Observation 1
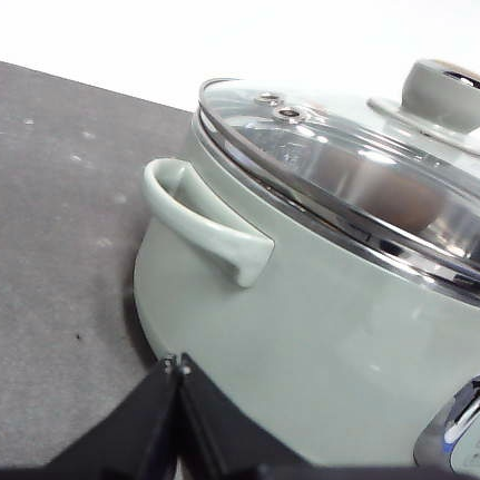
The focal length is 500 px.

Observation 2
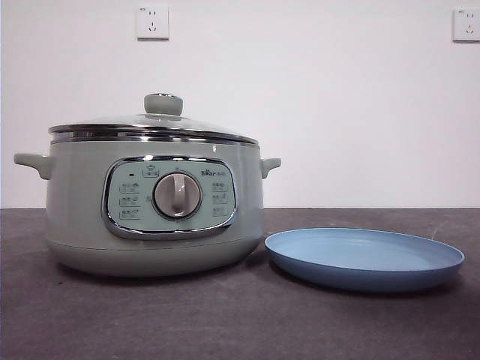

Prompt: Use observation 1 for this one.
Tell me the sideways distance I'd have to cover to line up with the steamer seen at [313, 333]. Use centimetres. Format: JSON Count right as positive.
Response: {"right_cm": 5.5}

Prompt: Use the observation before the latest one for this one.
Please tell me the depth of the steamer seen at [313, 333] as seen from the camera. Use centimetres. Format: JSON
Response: {"answer_cm": 20.5}

